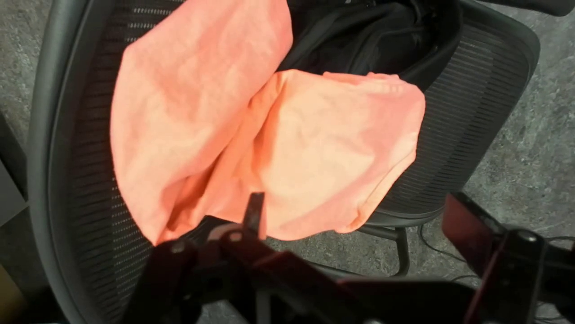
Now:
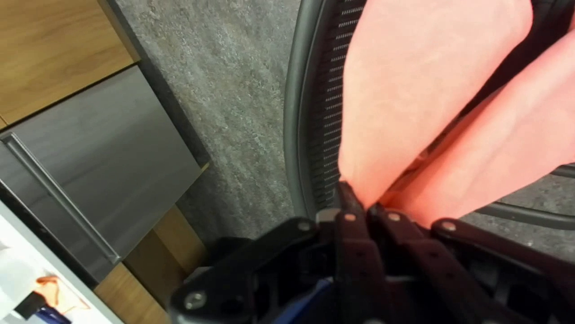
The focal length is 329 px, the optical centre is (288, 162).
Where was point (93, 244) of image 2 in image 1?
out of view
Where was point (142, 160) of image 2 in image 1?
out of view
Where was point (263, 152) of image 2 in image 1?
hidden
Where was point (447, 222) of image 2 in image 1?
on the gripper
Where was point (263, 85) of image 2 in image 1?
hidden
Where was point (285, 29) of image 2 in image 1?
hidden
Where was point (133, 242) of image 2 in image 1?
out of view
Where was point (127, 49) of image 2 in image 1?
out of view
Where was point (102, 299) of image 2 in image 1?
out of view
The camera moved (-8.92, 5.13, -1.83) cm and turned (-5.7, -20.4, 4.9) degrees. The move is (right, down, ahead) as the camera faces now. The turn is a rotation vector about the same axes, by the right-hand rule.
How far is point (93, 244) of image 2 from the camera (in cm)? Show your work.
Match in image 1: out of view, so can't triangulate
Depth ≈ 125.7 cm
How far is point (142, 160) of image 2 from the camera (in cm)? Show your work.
Match in image 1: out of view, so can't triangulate
Depth ≈ 149.6 cm
